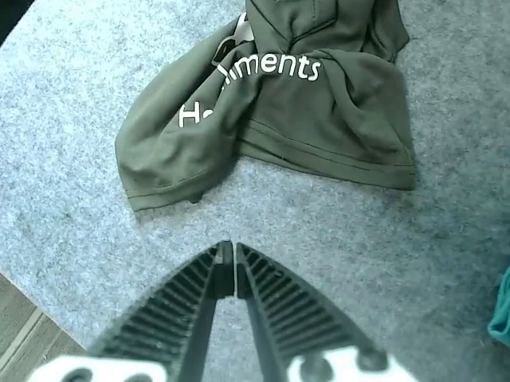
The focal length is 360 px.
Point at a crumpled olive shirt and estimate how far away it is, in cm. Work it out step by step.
Location: (319, 104)
Endpoints: (129, 110), (405, 88)
Span in pixels = √((405 − 129)² + (110 − 88)²) = 277 px
True span ≈ 21.9 cm
Distance = focal length × true span / span in pixels = 360 × 21.9 / 277 = 28.5 cm
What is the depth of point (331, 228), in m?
0.282
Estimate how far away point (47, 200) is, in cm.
32.2
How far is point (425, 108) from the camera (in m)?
0.281
